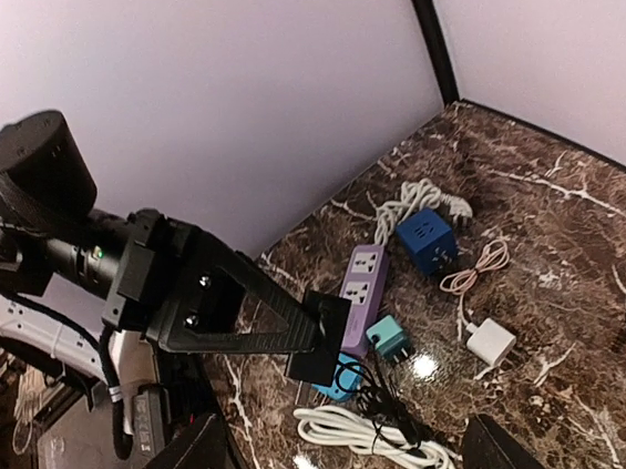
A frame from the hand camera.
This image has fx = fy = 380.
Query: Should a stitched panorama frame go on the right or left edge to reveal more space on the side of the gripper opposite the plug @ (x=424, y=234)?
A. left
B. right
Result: A. left
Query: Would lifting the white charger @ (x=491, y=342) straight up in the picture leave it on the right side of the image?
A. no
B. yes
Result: B. yes
